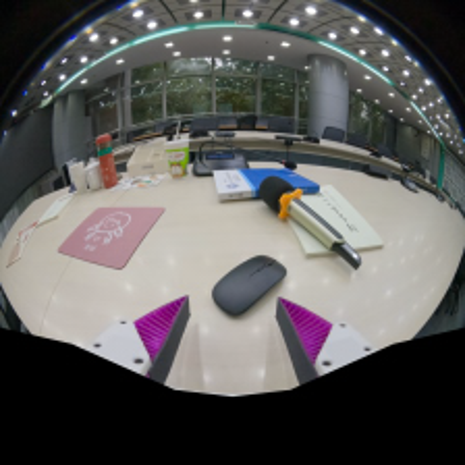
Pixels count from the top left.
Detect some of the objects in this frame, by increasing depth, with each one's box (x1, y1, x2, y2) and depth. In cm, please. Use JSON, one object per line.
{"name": "black computer mouse", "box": [212, 255, 286, 316], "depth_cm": 23.0}
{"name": "pink mouse pad", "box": [58, 208, 164, 270], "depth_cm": 33.1}
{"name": "microphone with black foam", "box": [259, 176, 361, 270], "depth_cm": 36.0}
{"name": "cream notebook", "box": [289, 185, 384, 255], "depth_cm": 43.8}
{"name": "orange bottle", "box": [95, 133, 118, 189], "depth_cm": 49.7}
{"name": "white cup", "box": [85, 162, 102, 191], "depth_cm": 53.3}
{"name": "black desk device", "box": [193, 152, 249, 176], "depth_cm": 62.2}
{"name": "beige box", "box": [127, 137, 168, 176], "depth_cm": 67.4}
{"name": "black office chair", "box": [191, 116, 218, 133], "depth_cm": 237.2}
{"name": "black office chair", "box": [239, 114, 257, 131], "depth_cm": 254.1}
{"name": "black office chair", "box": [322, 127, 345, 143], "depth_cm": 269.7}
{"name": "black office chair", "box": [268, 116, 295, 133], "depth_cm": 277.6}
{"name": "black office chair", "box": [345, 133, 370, 149], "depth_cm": 283.5}
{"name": "black office chair", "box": [218, 116, 237, 131], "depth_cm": 392.7}

